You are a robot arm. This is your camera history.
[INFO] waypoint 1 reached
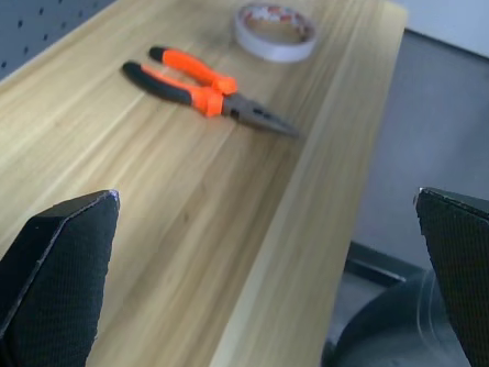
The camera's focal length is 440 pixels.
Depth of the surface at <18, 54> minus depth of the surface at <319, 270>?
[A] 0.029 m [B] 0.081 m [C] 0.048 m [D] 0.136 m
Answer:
C
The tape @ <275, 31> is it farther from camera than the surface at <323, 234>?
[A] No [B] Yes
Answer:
B
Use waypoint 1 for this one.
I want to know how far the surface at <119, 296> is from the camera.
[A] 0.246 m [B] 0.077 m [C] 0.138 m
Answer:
A
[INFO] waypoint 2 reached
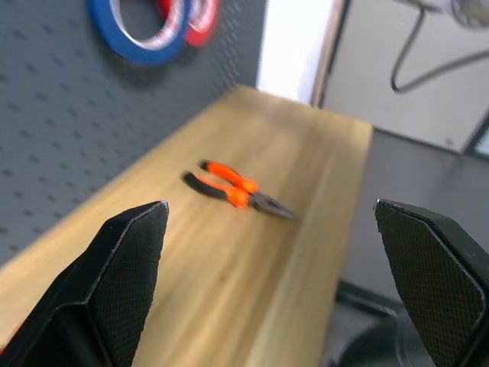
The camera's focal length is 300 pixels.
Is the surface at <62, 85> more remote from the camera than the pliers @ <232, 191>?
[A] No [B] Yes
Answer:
A
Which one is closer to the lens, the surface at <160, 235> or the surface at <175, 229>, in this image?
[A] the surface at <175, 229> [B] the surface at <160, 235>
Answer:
B
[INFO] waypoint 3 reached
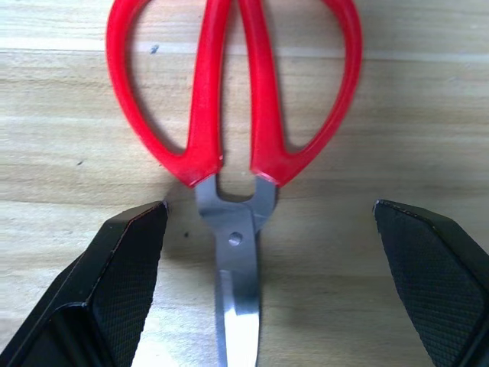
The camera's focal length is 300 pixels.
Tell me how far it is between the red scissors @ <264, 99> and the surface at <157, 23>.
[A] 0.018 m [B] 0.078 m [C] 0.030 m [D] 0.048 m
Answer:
D
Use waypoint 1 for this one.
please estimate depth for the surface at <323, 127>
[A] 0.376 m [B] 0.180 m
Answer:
A
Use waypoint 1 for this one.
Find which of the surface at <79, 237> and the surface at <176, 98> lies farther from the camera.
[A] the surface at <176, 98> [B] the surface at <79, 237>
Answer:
A
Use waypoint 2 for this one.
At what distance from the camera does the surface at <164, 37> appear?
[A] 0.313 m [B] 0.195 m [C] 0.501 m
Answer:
A
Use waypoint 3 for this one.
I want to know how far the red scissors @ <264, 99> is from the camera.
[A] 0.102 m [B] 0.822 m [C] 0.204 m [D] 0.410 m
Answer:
A
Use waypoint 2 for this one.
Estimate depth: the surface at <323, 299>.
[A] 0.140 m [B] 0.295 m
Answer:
B
